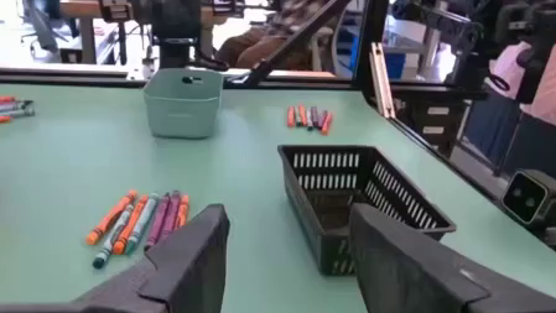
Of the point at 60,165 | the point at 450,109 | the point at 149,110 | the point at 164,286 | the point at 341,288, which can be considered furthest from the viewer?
the point at 450,109

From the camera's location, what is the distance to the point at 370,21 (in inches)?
28.56

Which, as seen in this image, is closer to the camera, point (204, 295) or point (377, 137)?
point (204, 295)

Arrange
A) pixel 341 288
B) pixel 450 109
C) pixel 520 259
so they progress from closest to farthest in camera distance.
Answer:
1. pixel 341 288
2. pixel 520 259
3. pixel 450 109

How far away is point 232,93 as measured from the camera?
736mm

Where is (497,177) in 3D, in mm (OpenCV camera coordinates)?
(1243, 121, 2358)

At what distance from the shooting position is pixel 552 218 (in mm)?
398

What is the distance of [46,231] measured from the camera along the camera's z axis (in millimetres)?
336

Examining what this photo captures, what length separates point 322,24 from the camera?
2.283 ft

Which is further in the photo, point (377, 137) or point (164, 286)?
point (377, 137)

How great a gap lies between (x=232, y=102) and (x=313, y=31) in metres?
0.188

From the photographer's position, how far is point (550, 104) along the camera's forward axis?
2088 millimetres

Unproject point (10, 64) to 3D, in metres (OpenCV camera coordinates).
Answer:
(-0.498, -0.170, 0.708)

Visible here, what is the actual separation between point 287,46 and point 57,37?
250.4 centimetres

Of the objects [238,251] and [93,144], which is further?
[93,144]

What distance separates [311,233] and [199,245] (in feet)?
0.894

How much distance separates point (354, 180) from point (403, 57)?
11.132ft

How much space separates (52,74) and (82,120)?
20.7 cm

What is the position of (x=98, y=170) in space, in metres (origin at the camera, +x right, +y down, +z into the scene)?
(-0.203, 0.016, 0.441)

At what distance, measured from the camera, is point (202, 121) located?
526 mm

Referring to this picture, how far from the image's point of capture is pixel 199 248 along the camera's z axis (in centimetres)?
7.7

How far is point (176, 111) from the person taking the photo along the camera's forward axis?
1.682 feet

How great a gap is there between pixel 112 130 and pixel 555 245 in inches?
20.88
